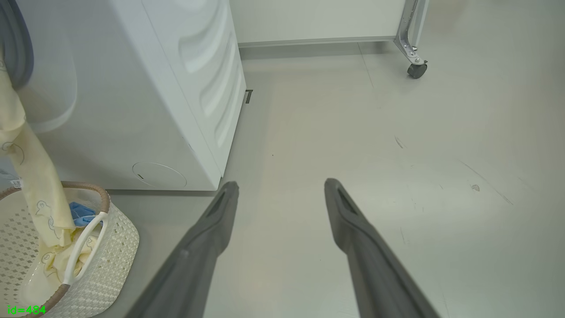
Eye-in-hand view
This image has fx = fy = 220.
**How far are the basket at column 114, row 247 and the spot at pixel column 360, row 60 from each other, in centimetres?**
~94.8 cm

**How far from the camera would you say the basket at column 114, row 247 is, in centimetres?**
~37.7 cm

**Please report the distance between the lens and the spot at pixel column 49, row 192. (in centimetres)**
~37.6 cm

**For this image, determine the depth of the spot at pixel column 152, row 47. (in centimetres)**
~27.7 cm

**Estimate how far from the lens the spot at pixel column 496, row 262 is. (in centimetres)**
~39.2 cm

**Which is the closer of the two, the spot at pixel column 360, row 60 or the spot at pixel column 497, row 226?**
the spot at pixel column 497, row 226

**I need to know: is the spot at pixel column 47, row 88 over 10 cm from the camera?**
yes

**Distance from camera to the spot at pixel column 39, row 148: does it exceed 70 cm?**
no

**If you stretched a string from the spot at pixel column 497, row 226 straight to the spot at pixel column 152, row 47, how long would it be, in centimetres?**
~69.3 cm

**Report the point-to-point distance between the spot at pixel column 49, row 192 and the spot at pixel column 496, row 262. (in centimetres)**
~83.6 cm

